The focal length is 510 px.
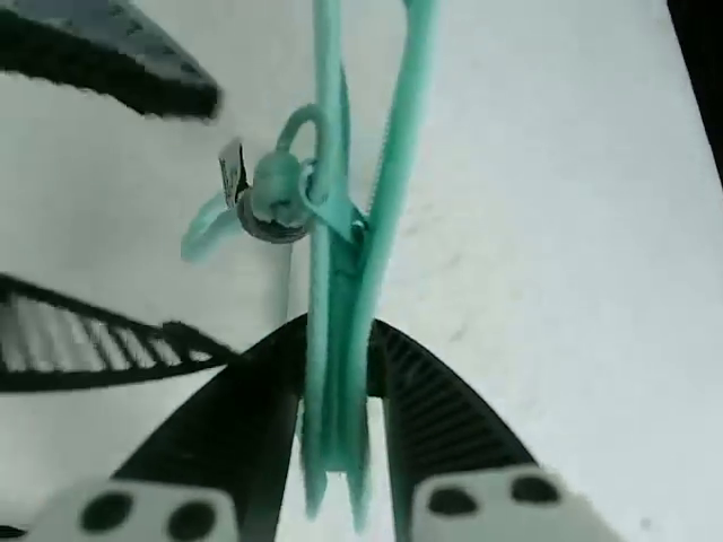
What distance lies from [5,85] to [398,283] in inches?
9.39

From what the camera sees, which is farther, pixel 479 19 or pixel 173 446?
pixel 479 19

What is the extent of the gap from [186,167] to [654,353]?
35.0 cm

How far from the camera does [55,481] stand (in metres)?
0.27

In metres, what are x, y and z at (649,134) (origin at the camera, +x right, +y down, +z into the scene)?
(0.205, -0.102, 0.381)

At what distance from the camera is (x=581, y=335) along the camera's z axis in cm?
36.4

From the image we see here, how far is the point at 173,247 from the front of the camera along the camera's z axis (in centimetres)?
28.7

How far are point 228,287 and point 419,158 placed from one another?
0.474ft

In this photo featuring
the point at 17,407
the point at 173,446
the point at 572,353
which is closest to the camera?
the point at 173,446

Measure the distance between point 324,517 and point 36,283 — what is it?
0.680 feet

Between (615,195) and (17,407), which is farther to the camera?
(615,195)

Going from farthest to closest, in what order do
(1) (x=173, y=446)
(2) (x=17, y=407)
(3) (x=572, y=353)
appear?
(3) (x=572, y=353) → (2) (x=17, y=407) → (1) (x=173, y=446)

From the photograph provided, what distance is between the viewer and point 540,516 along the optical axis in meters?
0.07

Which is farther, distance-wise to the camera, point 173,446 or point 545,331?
point 545,331

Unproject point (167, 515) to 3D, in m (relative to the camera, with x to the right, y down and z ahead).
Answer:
(-0.028, 0.034, 0.070)

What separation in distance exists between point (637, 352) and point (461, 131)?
209mm

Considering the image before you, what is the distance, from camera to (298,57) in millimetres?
307

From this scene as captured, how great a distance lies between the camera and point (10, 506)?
0.26 m

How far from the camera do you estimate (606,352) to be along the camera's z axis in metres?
0.37

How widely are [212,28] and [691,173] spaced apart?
356mm

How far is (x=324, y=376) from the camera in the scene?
118 millimetres

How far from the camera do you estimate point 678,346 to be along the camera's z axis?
1.274 feet

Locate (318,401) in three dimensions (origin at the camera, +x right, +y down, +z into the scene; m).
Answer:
(-0.013, 0.030, 0.118)
